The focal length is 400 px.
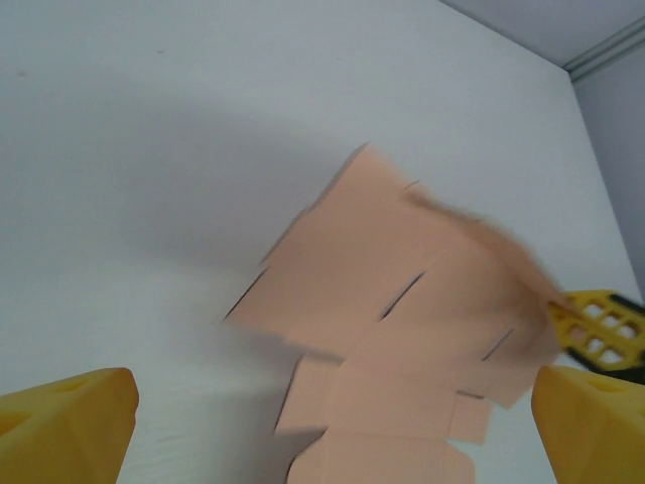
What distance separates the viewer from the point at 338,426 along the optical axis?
0.873ft

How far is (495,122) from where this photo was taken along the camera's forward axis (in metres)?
0.527

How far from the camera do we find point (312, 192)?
12.32 inches

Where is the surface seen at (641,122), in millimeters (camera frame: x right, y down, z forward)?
(563, -209, 684)

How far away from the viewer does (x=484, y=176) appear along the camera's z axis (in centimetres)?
47.2

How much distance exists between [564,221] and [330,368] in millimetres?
465

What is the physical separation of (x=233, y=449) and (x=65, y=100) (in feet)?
0.735

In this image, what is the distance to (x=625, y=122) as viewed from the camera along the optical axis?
704 millimetres

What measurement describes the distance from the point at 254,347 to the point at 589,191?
2.131 ft

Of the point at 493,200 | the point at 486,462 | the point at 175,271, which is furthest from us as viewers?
the point at 493,200

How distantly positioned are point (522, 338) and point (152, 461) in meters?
0.232

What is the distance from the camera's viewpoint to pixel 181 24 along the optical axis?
0.945ft

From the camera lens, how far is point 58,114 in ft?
0.734

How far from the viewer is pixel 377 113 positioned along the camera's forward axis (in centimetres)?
38.8

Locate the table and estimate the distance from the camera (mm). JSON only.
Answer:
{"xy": [151, 151], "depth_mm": 248}

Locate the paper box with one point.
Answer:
(393,313)

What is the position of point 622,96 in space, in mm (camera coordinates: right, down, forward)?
(552, -265, 712)

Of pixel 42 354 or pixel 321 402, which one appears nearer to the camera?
pixel 42 354
